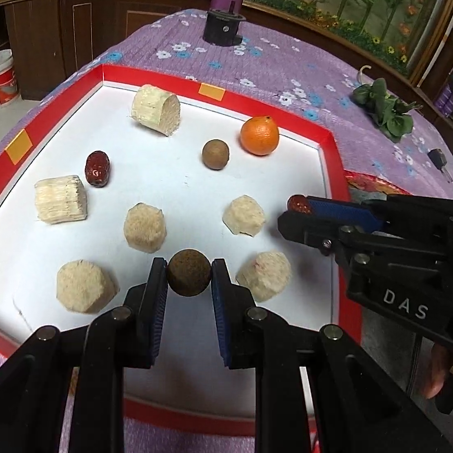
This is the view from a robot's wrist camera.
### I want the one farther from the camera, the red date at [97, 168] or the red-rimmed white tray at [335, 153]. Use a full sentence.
Out of the red date at [97, 168] and the red-rimmed white tray at [335, 153], the one further from the camera is the red-rimmed white tray.

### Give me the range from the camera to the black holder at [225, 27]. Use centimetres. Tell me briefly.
The depth of the black holder at [225, 27] is 35.1cm.

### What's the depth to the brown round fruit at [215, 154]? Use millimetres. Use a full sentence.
The distance between the lens and the brown round fruit at [215, 154] is 182mm.

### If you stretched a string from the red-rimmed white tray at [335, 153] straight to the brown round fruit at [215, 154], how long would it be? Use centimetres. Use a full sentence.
From the red-rimmed white tray at [335, 153] to the brown round fruit at [215, 154] it is 12.5cm.

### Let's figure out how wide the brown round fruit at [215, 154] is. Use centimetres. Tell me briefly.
Width-wise, the brown round fruit at [215, 154] comes in at 2.1cm.

